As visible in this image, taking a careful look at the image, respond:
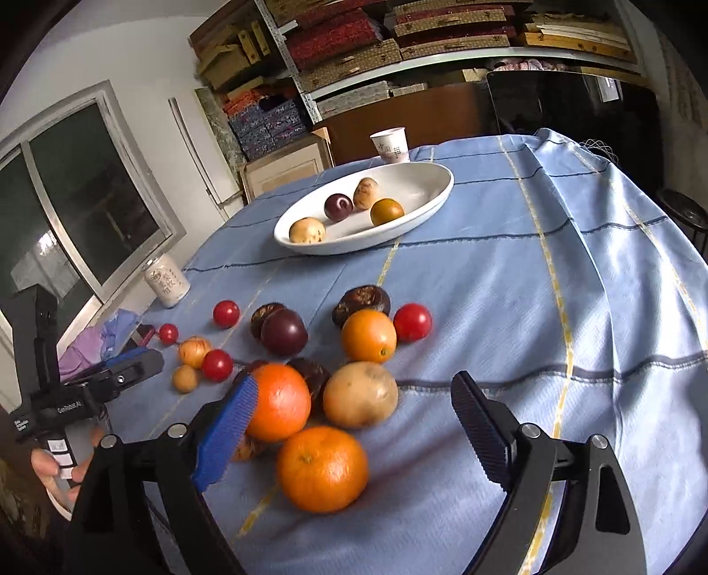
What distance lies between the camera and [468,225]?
27.2 cm

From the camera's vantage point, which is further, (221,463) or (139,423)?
(139,423)

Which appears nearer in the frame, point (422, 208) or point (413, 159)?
point (422, 208)

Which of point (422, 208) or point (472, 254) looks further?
point (422, 208)

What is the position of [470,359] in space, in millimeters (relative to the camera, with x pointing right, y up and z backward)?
(73, -37, -161)

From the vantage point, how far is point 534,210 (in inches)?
9.89

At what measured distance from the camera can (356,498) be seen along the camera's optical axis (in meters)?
0.114

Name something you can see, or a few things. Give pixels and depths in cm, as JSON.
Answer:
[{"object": "orange", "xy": [322, 467], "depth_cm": 10.6}, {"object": "tan fruit", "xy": [361, 394], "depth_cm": 14.2}, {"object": "white plate", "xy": [354, 247], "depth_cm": 27.8}]

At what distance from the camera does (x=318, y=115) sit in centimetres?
122.6

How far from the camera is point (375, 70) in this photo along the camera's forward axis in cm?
95.2

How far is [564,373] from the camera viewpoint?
11.7 centimetres

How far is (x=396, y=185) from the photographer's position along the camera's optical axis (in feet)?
1.338

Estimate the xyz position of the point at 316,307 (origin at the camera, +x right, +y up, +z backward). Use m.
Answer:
(-0.037, -0.005, -0.258)

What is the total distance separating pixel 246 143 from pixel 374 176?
154.0 centimetres

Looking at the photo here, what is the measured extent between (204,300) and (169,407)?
196 mm

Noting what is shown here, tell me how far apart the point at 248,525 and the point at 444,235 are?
0.305 metres

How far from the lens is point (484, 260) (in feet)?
0.735

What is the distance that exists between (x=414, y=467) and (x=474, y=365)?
74 millimetres
